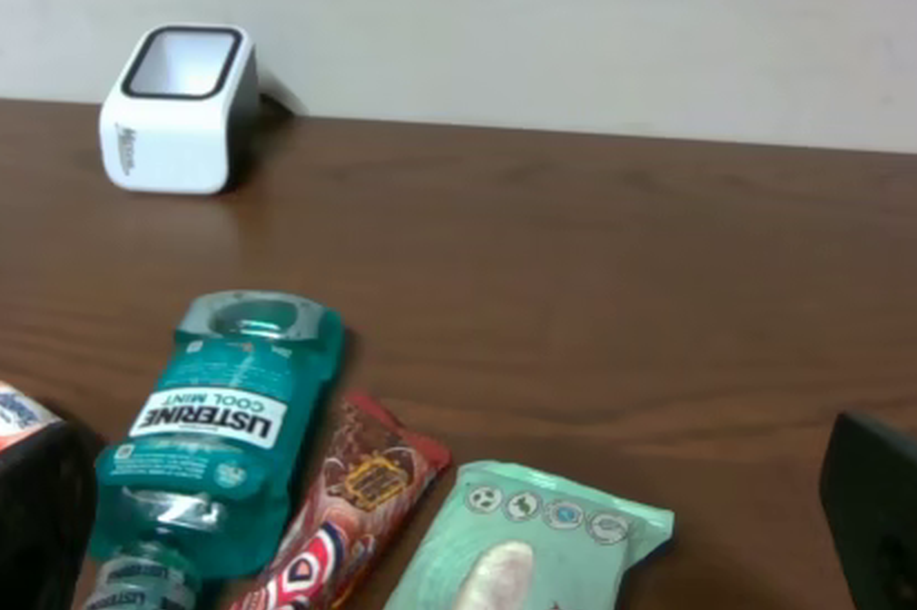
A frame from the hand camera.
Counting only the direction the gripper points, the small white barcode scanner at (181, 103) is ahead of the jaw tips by 39 cm.
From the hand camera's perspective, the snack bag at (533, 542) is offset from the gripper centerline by 12 cm down.
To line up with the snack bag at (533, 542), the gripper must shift right.
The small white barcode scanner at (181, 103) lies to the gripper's left.
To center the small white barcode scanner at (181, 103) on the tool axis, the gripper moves 18 cm left and 5 cm down.
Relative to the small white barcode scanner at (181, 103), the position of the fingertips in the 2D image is lower.
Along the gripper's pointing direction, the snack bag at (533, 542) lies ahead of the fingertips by 10 cm.
